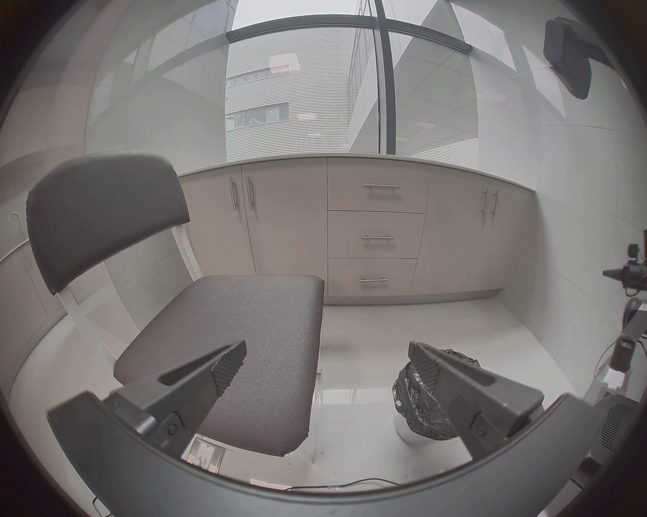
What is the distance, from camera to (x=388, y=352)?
693 mm

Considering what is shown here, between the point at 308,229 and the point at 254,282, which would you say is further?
the point at 308,229

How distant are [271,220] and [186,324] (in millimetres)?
568

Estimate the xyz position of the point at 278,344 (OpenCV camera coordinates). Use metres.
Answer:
(-0.068, 0.129, 0.244)

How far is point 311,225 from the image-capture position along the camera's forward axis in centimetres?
75.4

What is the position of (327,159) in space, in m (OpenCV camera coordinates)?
(0.014, -0.397, 0.636)

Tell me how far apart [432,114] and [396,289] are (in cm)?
120.4

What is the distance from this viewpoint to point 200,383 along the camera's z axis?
5.2 centimetres

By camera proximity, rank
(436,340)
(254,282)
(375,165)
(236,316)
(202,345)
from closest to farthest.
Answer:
(202,345), (236,316), (254,282), (375,165), (436,340)

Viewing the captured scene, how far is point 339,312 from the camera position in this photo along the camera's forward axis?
0.948 m

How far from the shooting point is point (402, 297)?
37.82 inches

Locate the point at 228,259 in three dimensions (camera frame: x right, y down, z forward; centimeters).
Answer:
(-48.8, 0.0, 83.4)

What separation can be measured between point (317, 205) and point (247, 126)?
3.004ft

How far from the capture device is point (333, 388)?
21.96 inches

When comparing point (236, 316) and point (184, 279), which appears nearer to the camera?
point (236, 316)

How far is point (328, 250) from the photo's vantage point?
803 millimetres

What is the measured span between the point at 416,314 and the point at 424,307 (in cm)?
10.2

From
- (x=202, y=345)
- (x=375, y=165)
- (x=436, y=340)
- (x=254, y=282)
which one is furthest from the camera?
(x=436, y=340)

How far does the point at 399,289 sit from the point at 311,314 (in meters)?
0.713

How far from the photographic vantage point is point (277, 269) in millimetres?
855

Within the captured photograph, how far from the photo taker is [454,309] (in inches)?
35.44

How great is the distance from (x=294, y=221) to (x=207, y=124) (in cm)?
92.2

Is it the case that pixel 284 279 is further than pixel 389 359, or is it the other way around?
pixel 389 359
